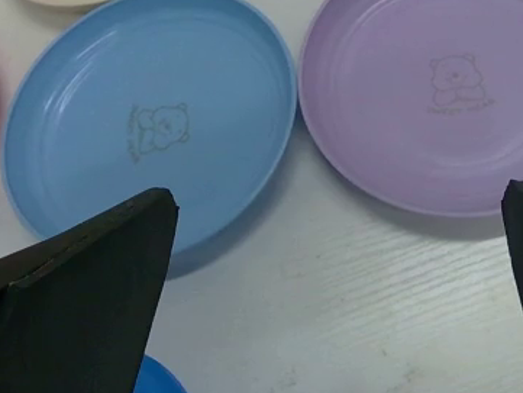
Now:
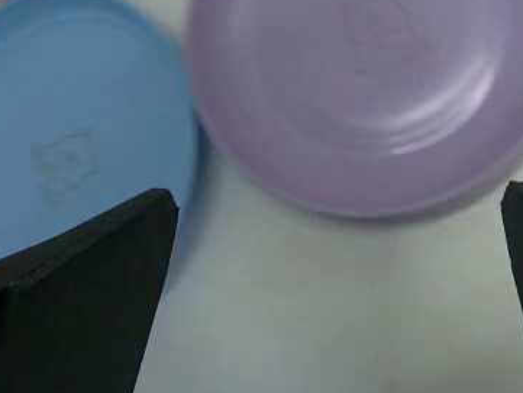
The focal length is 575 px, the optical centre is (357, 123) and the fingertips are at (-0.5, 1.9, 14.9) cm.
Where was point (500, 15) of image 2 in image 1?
out of view
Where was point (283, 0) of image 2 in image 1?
[383, 45]
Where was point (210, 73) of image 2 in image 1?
[313, 84]
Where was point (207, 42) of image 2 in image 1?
[315, 61]
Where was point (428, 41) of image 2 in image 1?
[493, 99]
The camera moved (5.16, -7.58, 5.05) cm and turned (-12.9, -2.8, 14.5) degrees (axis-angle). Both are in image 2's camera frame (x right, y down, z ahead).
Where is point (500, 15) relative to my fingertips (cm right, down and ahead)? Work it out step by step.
Same point in image 1: out of view, so can't triangulate
Estimated depth ≈ 29.1 cm
Right of the camera = (x - centre x) · depth / focal length = (500 - 357) · 29.1 / 575 = 7.2 cm
Down from the camera = (y - centre y) · depth / focal length = (15 - 123) · 29.1 / 575 = -5.5 cm
Offset = (right, down, depth) - fingertips = (7.2, -5.5, 29.1) - (-0.5, 1.9, 14.9) = (7.7, -7.4, 14.2) cm
Would the fingertips close on that exact spot? no
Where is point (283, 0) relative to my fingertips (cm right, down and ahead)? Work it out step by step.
Same point in image 1: (383, 45)
Lens distortion: small
With the camera's turn undone = (383, 45) rotated by (12.9, 2.8, -14.5) degrees = (375, -100)
Disparity in y = -100 - 0 = -100 px
Pixels from centre = -100 - 123 = -223 px
Depth = (focal length · move down - pixels from centre · move ahead) / disparity = (575 · (-7.58) - (-223) · 5.05) / (-100) = (-4358.5 - (-1126.15)) / (-100) = -3232.35 / (-100) = 32.3 cm
Right of the camera = (x - centre x) · depth / focal length = (283 - 357) · 32.3 / 575 = -4.2 cm
Down from the camera = (y - centre y) · depth / focal length = (0 - 123) · 32.3 / 575 = -6.9 cm
Offset = (right, down, depth) - fingertips = (-4.2, -6.9, 32.3) - (-0.5, 1.9, 14.9) = (-3.7, -8.8, 17.4) cm
Would the fingertips close on that exact spot? no
